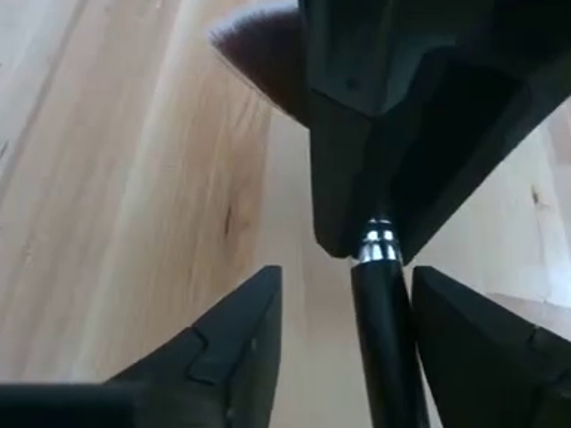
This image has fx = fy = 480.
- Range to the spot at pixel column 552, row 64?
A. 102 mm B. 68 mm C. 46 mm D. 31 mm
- A
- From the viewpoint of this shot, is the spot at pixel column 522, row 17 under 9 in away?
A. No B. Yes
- B
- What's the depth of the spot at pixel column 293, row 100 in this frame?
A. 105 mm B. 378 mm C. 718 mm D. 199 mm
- A
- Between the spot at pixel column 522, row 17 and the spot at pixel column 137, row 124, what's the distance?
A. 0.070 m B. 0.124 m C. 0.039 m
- B
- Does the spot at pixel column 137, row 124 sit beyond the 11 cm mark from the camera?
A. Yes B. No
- A
